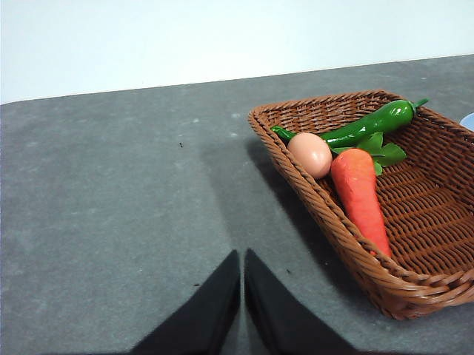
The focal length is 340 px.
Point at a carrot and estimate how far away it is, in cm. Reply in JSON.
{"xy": [362, 195], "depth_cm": 28.5}
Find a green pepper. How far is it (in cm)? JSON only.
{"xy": [369, 124], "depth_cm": 38.8}
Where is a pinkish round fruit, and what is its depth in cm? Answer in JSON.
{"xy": [311, 154], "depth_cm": 34.1}
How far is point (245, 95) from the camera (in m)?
0.64
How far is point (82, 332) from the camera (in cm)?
23.7
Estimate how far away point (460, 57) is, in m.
0.79
